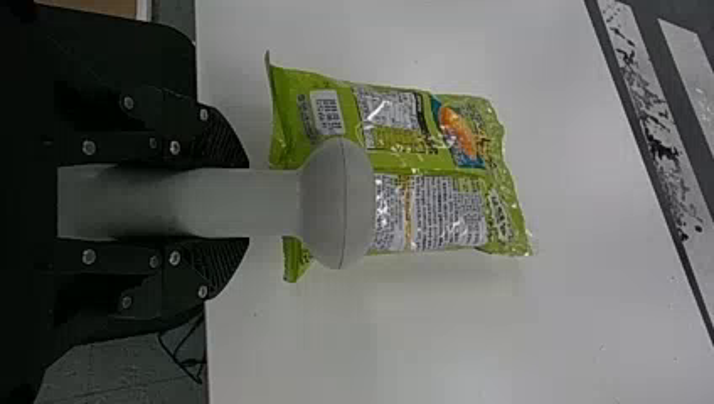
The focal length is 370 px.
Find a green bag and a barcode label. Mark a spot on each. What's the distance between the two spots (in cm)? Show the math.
Green bag: pixel (430, 137), depth ≈ 29.7 cm
Barcode label: pixel (325, 101), depth ≈ 26.6 cm
Difference across the image ≈ 8.4 cm
Depth difference = 29.7 − 26.6 = 3.1 cm
Total distance = √(difference across the image² + depth difference²) = √(8.4² + 3.1²) = 9.0 cm
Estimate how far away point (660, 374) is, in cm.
41.1
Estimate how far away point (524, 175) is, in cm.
41.4
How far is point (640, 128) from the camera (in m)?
2.078
